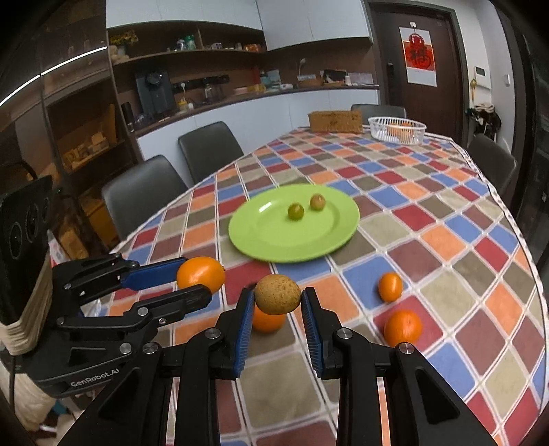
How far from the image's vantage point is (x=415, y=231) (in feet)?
0.962

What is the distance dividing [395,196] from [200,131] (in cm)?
109.5

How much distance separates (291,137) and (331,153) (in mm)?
362

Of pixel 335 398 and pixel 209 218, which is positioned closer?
pixel 335 398

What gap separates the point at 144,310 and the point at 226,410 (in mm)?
139

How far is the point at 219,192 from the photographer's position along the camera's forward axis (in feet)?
1.764

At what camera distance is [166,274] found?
0.150 m

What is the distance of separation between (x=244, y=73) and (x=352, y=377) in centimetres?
250.9

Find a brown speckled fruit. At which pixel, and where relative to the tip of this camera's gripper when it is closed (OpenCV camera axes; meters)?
(277, 294), offset (-0.001, -0.003, -0.011)

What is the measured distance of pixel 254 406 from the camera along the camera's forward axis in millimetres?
150

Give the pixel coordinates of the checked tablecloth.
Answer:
(446, 240)

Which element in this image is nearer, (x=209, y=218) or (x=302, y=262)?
(x=302, y=262)

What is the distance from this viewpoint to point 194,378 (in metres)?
0.054

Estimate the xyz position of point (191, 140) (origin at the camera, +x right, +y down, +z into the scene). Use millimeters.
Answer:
(-476, -527, 1016)

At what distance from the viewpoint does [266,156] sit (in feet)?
2.379

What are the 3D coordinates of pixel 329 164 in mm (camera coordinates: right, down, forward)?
(147, -205, 565)

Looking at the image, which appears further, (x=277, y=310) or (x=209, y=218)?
(x=209, y=218)

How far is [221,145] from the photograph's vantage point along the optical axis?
3.766ft

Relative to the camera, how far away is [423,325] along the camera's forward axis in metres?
0.177
